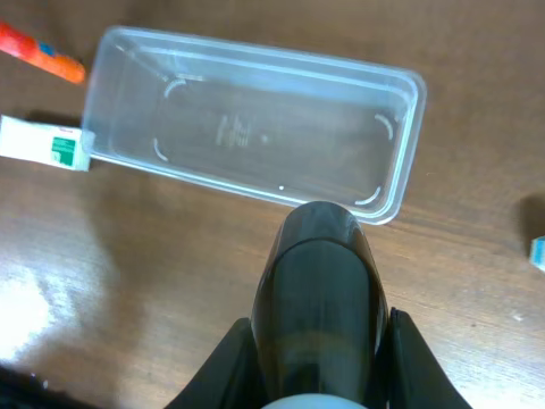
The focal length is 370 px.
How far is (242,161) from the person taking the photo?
0.44 m

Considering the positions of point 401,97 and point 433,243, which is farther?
point 433,243

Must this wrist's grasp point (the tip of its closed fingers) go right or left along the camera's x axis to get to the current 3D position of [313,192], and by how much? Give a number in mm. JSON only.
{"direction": "right", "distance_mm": 41}

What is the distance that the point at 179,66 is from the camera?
0.43 metres

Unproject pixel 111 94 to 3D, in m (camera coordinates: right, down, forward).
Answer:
(-0.171, -0.117, 0.405)

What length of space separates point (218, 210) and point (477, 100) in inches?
12.45

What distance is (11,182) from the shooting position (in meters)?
0.54

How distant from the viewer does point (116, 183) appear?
0.49 m

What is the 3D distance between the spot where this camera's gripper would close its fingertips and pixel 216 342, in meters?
0.38

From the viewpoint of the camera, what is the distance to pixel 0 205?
0.54 meters

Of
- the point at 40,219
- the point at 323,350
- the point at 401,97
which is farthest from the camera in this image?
the point at 40,219

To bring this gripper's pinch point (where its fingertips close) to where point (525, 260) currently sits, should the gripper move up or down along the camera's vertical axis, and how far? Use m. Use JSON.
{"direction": "down", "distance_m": 0.024}

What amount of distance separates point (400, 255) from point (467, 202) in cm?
9.0

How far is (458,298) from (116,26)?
1.760ft

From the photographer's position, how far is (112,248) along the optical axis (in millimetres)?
490

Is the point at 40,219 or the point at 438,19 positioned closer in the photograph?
the point at 438,19

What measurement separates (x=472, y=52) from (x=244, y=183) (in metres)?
0.29

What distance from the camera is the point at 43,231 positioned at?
1.703ft

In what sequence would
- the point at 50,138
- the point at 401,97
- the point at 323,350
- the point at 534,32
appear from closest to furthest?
1. the point at 323,350
2. the point at 401,97
3. the point at 534,32
4. the point at 50,138

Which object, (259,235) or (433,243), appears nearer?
(433,243)

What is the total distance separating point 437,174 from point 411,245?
3.24 inches

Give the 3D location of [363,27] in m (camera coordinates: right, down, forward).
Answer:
(0.104, -0.201, 0.411)

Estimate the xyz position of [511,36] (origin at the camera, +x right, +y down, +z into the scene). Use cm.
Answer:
(25.3, -17.8, 37.0)

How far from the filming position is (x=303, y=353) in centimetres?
6.8

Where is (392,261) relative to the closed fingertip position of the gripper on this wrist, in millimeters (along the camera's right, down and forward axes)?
(125, 29, 301)

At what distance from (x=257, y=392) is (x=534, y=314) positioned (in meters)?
0.41

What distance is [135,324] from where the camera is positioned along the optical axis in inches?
18.82
